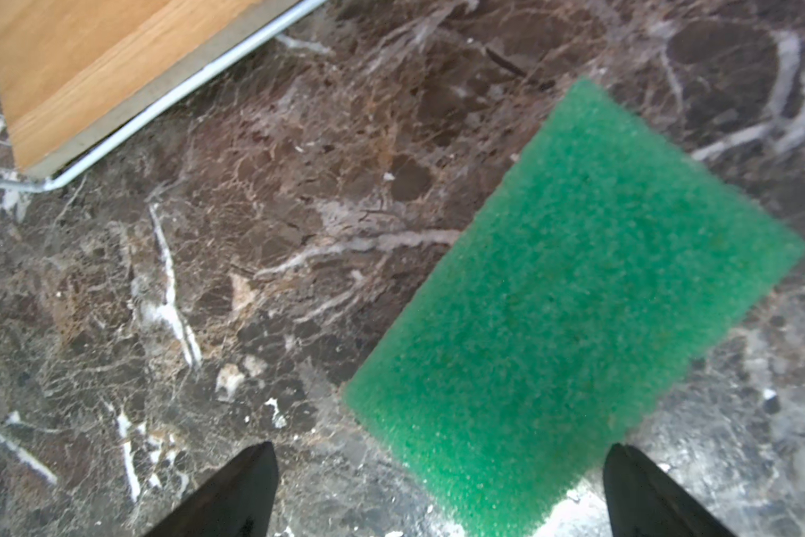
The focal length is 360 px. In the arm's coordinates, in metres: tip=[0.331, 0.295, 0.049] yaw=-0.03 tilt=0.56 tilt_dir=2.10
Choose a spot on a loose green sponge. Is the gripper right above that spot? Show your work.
Loose green sponge: at (567, 316)
Where the gripper would land: (450, 436)
Gap right in the image: about 0.034 m
Gap up in the image: about 0.036 m
Image right, in the arm's axes = (cos(yaw), sin(yaw)) = (cos(-0.03), sin(-0.03)) = (1.000, -0.030)
Image up, in the arm's axes = (-sin(yaw), cos(yaw)) = (0.030, 1.000)
Move = gap right * image right + gap up * image up = 0.034 * (1.000, -0.030) + 0.036 * (0.030, 1.000) = (0.035, 0.035) m
Target = tip + move = (0.331, 0.295) + (0.035, 0.035) = (0.366, 0.330) m
Distance to move = sqrt(0.035^2 + 0.035^2) = 0.049 m
Lined up (within 0.02 m)? 0.049 >= 0.02, so no
